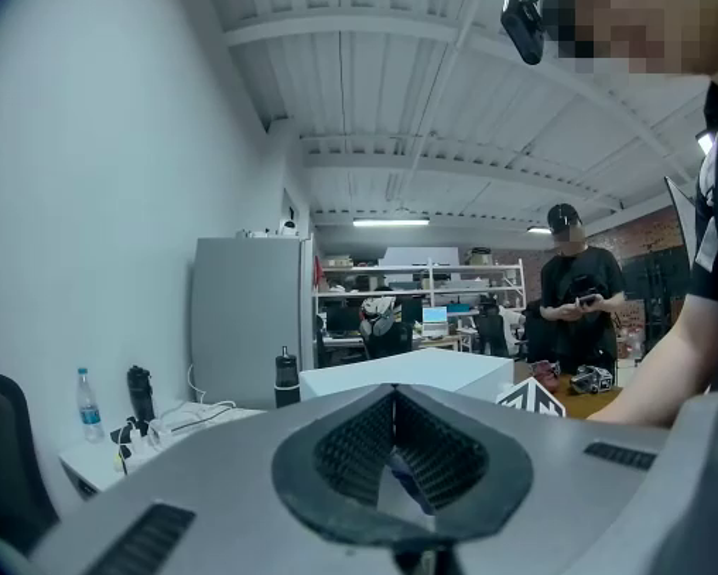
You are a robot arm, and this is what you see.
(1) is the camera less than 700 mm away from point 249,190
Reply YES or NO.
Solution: NO
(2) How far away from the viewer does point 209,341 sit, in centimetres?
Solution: In this image, the depth of point 209,341 is roughly 86.0 cm.
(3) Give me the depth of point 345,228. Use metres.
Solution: Point 345,228 lies at roughly 4.116 m from the camera.
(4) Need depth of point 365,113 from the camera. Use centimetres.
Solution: From where the picture was taken, point 365,113 is about 166.8 cm away.
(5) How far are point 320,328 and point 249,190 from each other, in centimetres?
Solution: From point 320,328 to point 249,190 it is 150.4 cm.
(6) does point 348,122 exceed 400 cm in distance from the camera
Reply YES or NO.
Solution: NO
